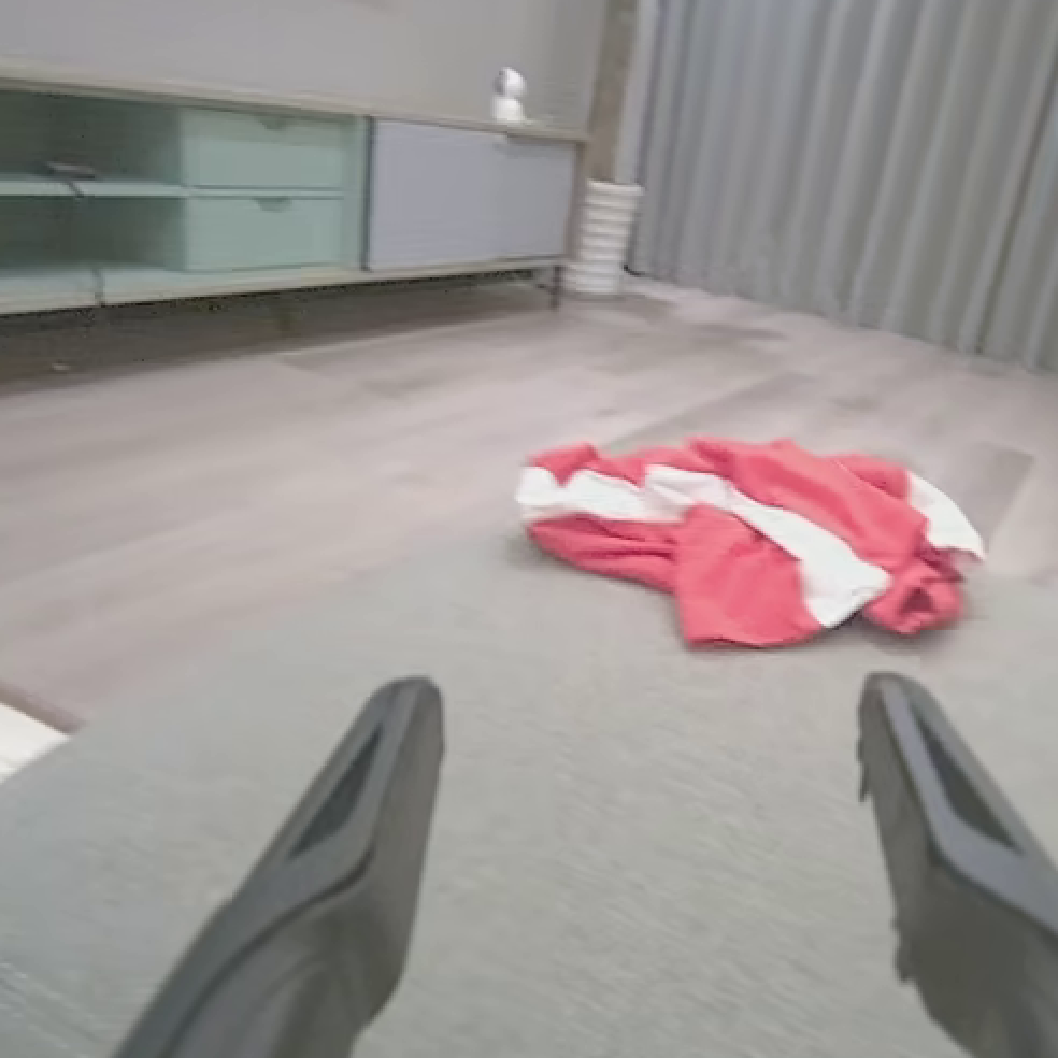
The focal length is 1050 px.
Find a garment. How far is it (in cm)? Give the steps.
Pixel: (792, 538)
Edge pixels: (532, 536), (982, 550)
Span in pixels = sqrt((982 - 532)^2 + (550 - 536)^2) = 450 px
Actual span ≈ 21.4 cm
Depth = focal length * actual span / span in pixels = 1050 * 21.4 / 450 = 49.9 cm
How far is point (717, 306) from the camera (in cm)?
369.6
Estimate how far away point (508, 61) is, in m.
3.084
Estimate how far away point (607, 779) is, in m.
0.342
